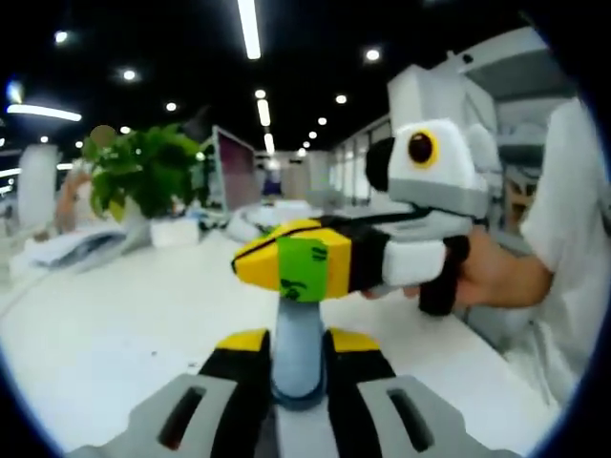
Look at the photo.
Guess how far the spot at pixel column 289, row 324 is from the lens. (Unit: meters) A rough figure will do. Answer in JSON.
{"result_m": 0.08}
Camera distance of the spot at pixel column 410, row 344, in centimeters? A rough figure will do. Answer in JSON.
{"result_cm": 12}
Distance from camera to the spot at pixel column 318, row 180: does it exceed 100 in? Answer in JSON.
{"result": true}
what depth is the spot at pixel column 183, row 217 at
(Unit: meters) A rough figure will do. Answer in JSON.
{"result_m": 0.36}
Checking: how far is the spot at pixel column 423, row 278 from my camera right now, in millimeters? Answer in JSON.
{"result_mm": 89}
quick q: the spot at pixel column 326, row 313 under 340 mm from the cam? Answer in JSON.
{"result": true}
